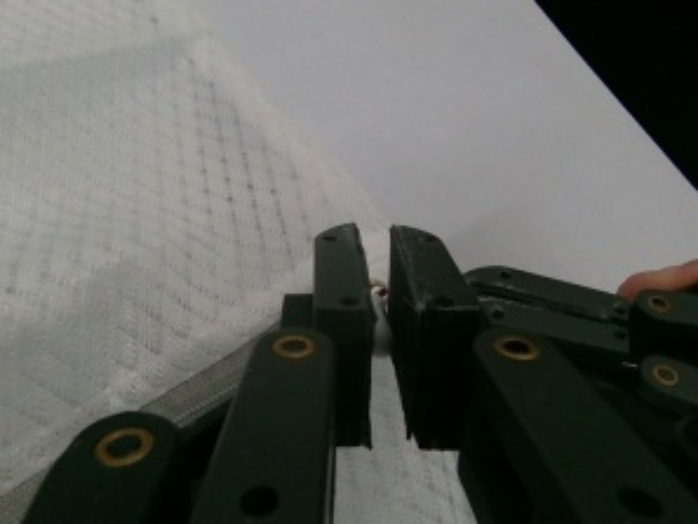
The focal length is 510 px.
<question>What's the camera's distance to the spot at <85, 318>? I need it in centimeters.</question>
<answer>about 11.9 centimeters</answer>
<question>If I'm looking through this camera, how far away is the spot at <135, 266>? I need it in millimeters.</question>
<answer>about 130 millimeters</answer>
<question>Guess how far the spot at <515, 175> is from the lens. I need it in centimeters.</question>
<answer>about 24.1 centimeters</answer>
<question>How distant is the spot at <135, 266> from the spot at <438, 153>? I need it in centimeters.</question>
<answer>about 13.8 centimeters</answer>
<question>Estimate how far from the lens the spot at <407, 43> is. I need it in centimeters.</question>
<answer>about 24.4 centimeters</answer>
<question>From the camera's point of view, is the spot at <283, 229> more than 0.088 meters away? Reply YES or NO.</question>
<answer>YES</answer>
